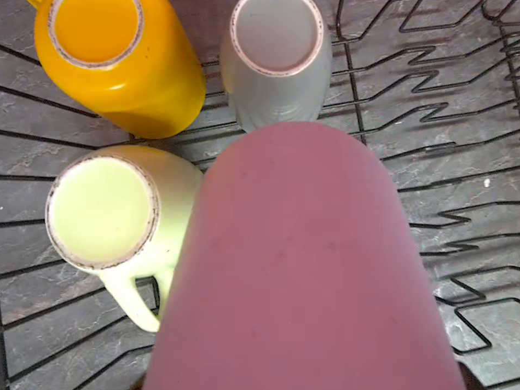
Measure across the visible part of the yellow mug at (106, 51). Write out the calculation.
Real size ≈ 7.7 cm
Edges: (51, 79), (177, 16)
Size in pixels = sqrt((177 - 51)^2 + (79 - 16)^2) = 141 px
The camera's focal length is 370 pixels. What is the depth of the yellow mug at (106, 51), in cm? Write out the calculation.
Depth = focal length * real size / size in pixels = 370 * 7.7 / 141 = 20.2 cm
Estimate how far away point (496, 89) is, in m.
0.352
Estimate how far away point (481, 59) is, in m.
0.353
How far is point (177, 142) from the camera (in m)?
0.321
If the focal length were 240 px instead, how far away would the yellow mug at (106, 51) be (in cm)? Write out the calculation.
Depth = focal length * real size / size in pixels = 240 * 7.7 / 141 = 13.1 cm
